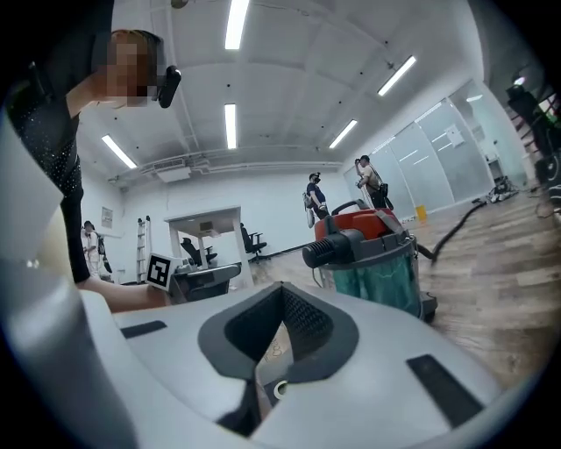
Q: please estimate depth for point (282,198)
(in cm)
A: The depth is 461.3 cm.
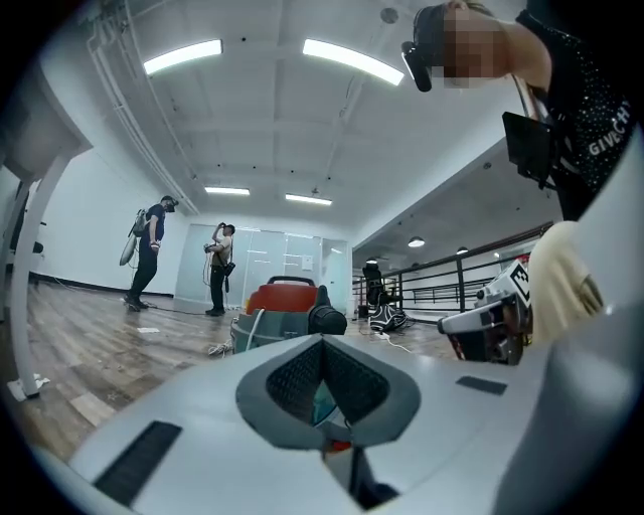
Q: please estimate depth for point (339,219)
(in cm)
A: The depth is 563.0 cm.
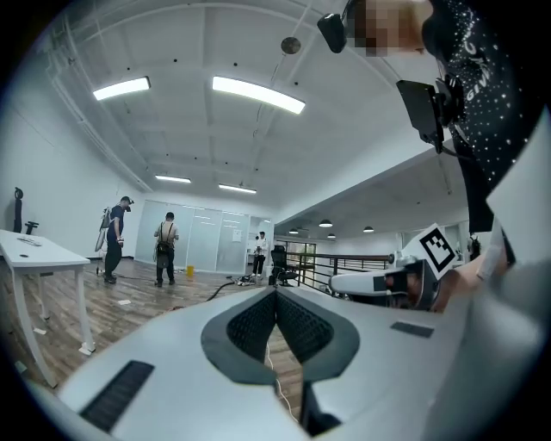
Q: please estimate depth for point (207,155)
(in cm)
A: The depth is 391.6 cm.
